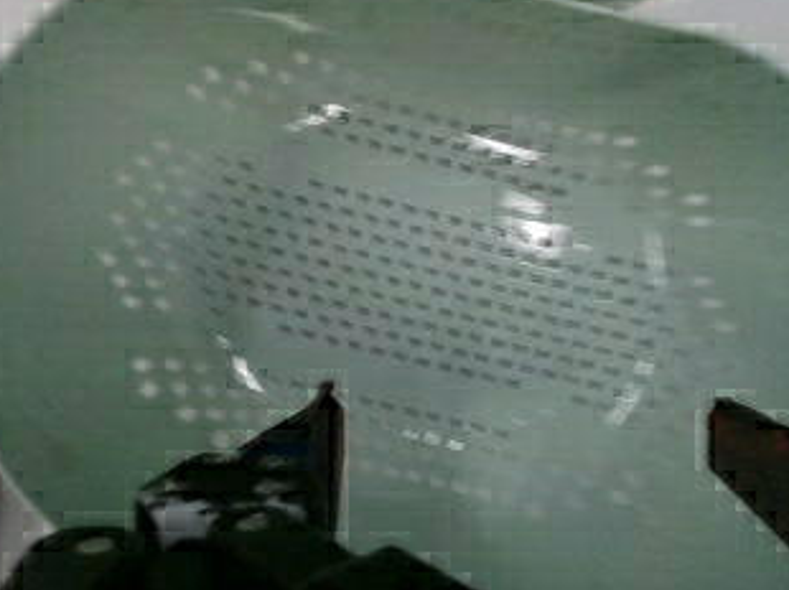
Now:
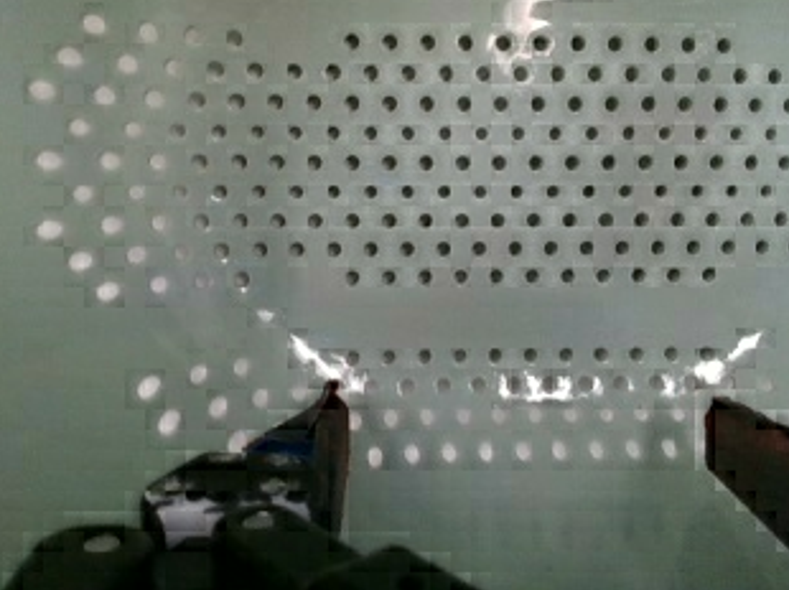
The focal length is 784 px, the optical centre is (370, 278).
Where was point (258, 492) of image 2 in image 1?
on the gripper
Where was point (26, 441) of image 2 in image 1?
out of view
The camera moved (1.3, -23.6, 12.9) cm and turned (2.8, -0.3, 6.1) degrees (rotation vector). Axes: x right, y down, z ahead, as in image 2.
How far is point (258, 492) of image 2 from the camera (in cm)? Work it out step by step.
In image 1: it moves with the camera, so can't triangulate
Depth by eye: about 11.3 cm
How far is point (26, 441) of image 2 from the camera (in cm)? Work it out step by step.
In image 1: out of view, so can't triangulate
Depth by eye: about 18.2 cm
